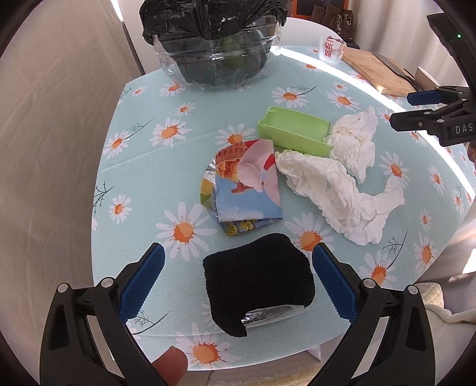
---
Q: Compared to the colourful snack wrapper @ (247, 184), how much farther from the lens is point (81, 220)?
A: ~7.2 inches
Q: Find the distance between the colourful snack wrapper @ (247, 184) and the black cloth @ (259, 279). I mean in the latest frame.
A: ~3.7 inches
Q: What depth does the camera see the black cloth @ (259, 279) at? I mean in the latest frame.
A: ~4.6 inches
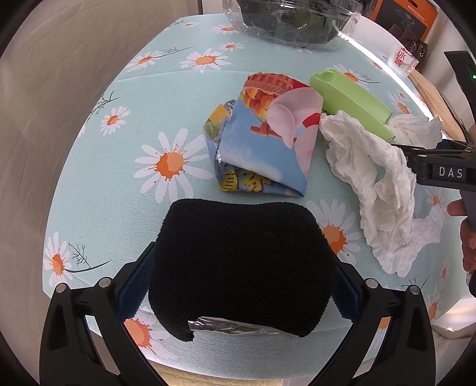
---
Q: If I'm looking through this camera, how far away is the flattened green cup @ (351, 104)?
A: ~4.6 inches
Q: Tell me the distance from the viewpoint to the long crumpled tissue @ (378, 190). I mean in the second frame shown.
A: ~3.9 inches
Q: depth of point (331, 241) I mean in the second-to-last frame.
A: ~6.7 inches
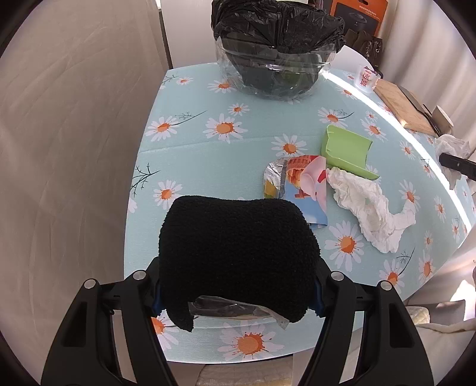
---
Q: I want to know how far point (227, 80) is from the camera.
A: ~12.7 inches
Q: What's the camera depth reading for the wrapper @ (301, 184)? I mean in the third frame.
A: ~7.7 inches
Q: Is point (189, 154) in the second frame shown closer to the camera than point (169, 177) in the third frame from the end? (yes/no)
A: yes
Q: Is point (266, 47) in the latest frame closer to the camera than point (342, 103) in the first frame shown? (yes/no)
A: yes
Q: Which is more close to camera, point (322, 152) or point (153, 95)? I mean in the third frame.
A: point (322, 152)
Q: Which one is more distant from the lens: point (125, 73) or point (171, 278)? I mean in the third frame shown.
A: point (125, 73)
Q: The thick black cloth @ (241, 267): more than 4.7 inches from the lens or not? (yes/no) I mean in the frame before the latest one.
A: no
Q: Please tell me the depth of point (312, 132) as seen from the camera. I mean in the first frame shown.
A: ~8.3 inches
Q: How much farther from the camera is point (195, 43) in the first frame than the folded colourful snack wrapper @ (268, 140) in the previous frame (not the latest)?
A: 2.8 inches
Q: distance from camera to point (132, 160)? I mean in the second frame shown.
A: ~5.3 inches
